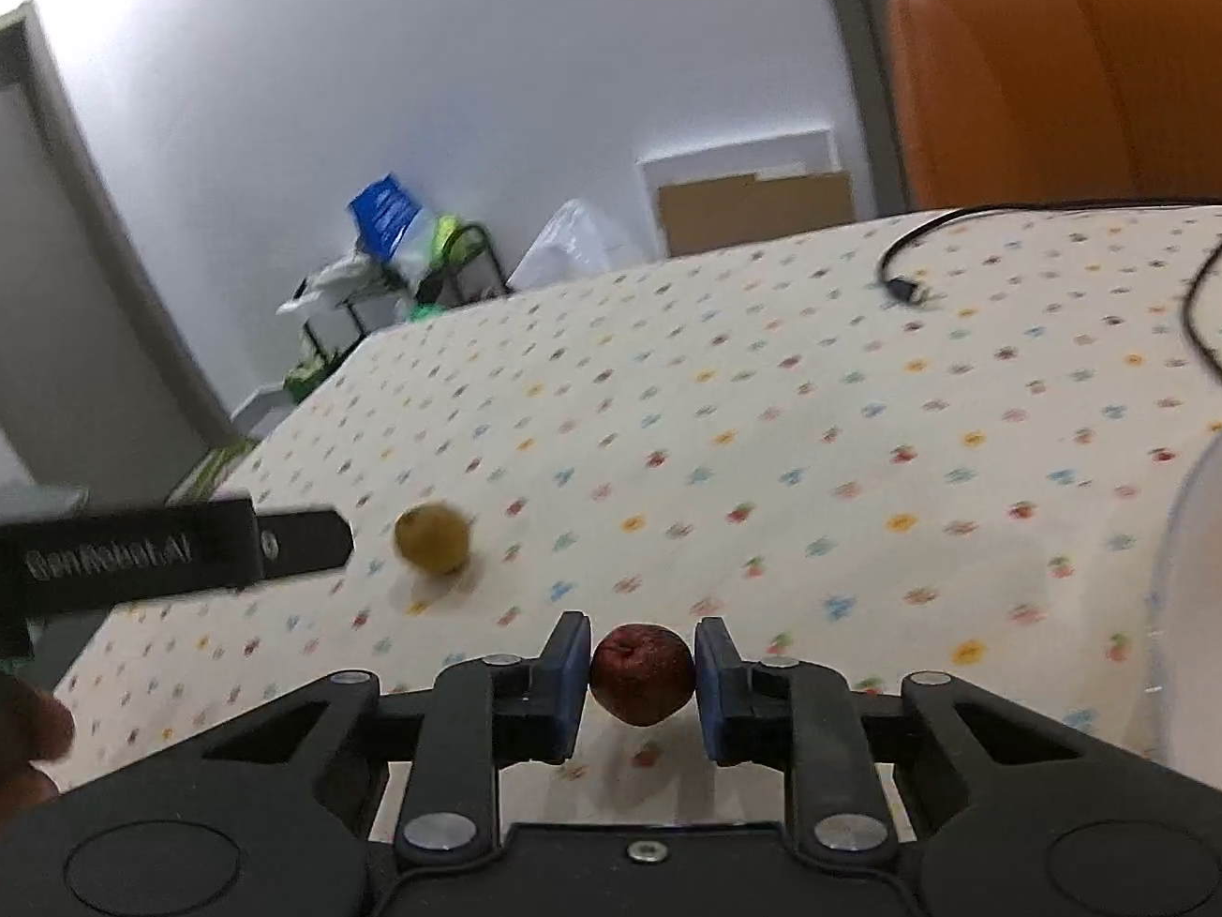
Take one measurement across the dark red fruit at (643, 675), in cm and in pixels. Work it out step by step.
Real span: about 1.9 cm
Edge pixels: (643, 623), (643, 727)
Apparent span = 727 - 623 = 104 px
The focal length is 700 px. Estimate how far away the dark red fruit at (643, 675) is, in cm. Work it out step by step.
Depth = focal length * real span / apparent span = 700 * 1.9 / 104 = 12.8 cm
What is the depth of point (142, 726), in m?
0.224
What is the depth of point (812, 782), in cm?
6.7
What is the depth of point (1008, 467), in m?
0.201
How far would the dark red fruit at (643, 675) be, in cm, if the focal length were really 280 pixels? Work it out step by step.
Depth = focal length * real span / apparent span = 280 * 1.9 / 104 = 5.1 cm
